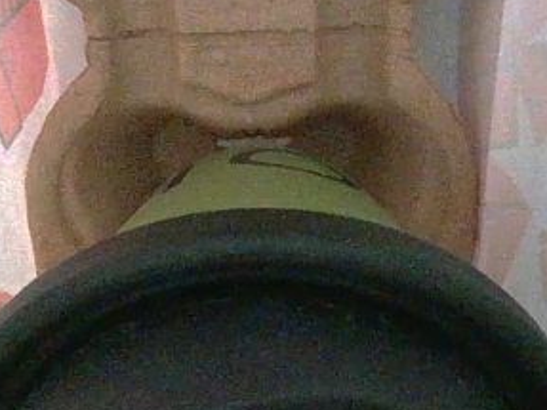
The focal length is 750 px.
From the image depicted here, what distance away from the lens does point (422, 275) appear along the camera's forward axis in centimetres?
7.9

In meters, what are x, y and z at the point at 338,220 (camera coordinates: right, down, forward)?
(0.007, 0.002, 0.084)

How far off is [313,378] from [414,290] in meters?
0.018

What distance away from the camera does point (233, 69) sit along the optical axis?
0.554 ft

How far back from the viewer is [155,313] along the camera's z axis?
79 millimetres

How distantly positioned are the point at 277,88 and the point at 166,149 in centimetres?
3.8

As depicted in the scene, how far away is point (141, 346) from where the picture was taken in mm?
75

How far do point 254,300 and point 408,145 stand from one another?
0.109 metres

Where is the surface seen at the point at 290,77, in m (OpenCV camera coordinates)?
(0.004, -0.028, 0.170)

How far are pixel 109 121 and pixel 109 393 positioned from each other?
4.51 inches

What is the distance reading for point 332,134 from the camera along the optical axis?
190 mm

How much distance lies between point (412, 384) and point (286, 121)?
111 mm

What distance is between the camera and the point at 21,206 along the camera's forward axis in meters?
0.177

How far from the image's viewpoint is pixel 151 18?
166 millimetres

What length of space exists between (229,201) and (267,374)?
0.050 m

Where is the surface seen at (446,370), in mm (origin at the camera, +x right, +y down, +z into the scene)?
(18, 17, 76)

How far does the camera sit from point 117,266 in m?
0.079

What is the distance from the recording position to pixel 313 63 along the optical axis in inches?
6.70
